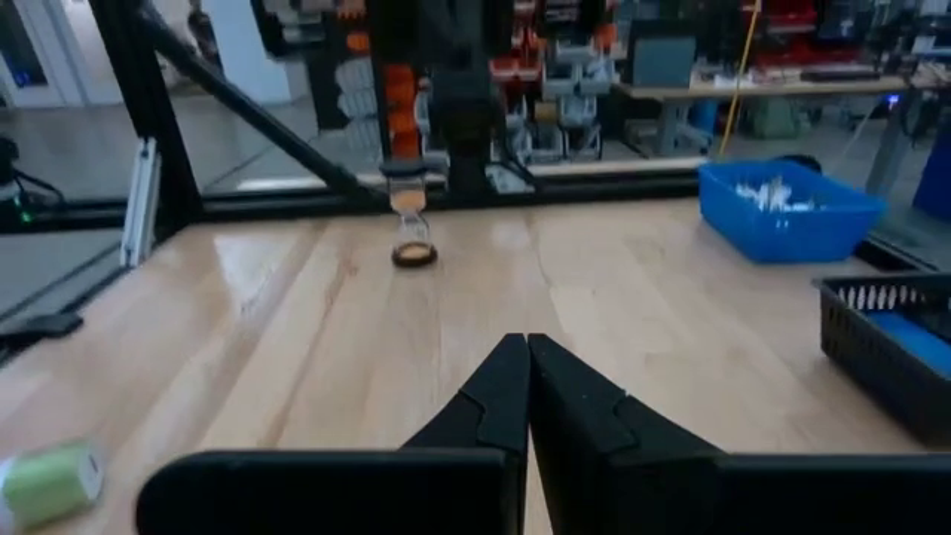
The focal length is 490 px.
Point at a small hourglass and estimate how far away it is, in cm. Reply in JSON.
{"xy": [413, 250], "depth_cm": 48.1}
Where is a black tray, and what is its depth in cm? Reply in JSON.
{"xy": [902, 384], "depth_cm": 26.2}
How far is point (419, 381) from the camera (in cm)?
33.0
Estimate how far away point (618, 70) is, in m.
2.077
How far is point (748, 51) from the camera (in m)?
2.313
